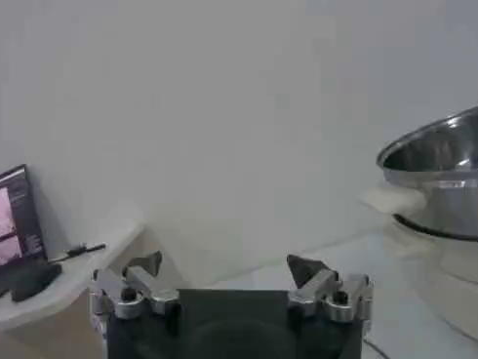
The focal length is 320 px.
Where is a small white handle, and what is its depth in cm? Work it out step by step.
Position in the image: (394, 200)
Edge pixels: (364, 193), (424, 207)
Size in pixels = sqrt((424 - 364)^2 + (207 - 193)^2) = 62 px
Physical size ≈ 7.6 cm
Distance = focal length * physical size / size in pixels = 320 * 7.6 / 62 = 39.2 cm
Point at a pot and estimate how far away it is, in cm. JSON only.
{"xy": [440, 151], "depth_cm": 48.6}
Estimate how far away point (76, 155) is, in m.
0.814
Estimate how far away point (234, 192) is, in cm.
76.2
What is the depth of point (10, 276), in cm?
74.1
